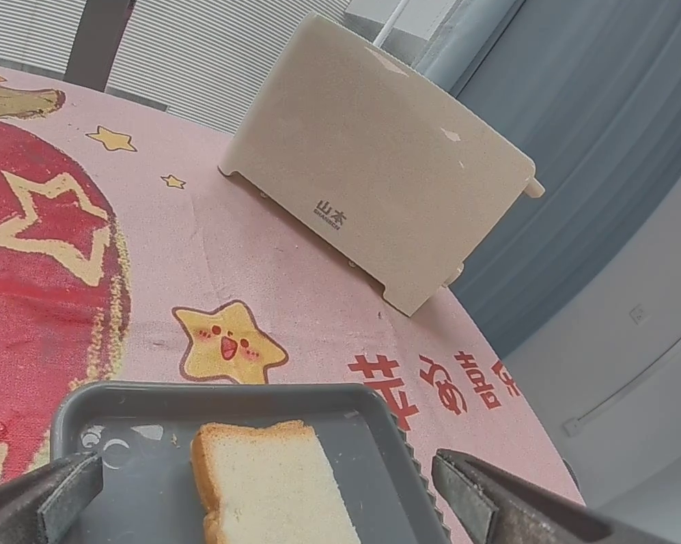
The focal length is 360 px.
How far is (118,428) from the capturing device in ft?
0.326

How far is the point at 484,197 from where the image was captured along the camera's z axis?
0.280m

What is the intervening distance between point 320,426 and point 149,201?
18.0cm

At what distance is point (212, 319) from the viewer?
0.577ft

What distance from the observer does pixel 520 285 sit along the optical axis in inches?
59.61

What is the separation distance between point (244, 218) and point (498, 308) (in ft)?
4.894

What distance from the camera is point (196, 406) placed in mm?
122

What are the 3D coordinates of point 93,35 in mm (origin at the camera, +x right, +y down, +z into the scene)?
(-373, -396, 431)

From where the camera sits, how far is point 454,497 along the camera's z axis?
0.087 metres

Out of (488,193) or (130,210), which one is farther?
(488,193)

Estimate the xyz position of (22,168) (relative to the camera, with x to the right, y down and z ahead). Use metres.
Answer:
(-0.188, -0.068, 0.161)

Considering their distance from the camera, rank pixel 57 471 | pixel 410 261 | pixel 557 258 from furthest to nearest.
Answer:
pixel 557 258, pixel 410 261, pixel 57 471

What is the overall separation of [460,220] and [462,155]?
50mm

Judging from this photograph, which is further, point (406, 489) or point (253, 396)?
point (406, 489)

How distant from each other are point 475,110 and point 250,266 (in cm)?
66.8

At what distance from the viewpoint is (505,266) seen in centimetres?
137.3

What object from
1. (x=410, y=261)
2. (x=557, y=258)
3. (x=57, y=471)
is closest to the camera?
(x=57, y=471)

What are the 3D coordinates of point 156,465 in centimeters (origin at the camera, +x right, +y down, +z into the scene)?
(-5.9, 6.5, 10.0)

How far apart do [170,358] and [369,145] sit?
21.9 centimetres

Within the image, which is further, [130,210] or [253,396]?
[130,210]

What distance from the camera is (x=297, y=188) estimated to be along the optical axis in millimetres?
303

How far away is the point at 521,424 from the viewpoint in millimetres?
323

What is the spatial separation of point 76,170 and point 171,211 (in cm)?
7.1
